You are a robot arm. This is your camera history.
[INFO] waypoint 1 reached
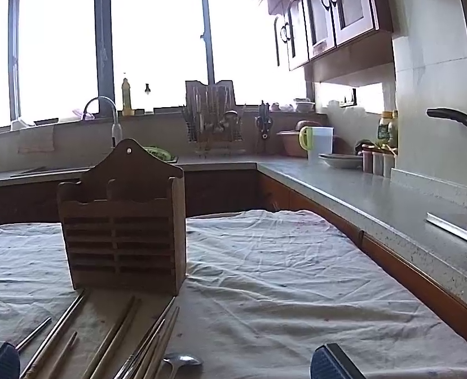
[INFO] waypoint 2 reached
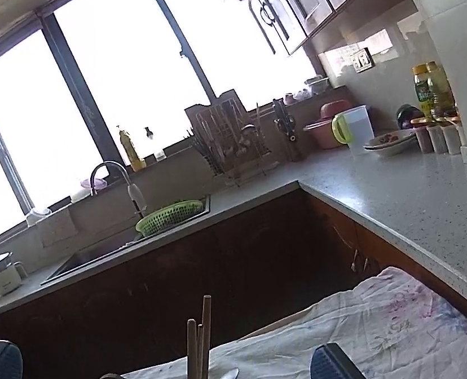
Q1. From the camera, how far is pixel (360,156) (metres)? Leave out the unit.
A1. 1.084

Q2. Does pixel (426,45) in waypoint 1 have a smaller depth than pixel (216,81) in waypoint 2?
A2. Yes.

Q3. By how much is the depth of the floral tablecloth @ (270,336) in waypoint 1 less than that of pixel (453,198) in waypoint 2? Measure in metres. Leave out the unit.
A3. 0.235

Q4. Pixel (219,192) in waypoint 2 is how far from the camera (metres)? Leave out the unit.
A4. 1.492

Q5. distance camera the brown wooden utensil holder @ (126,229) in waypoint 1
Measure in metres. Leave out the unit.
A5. 0.365

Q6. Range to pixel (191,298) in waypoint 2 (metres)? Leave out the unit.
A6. 1.206

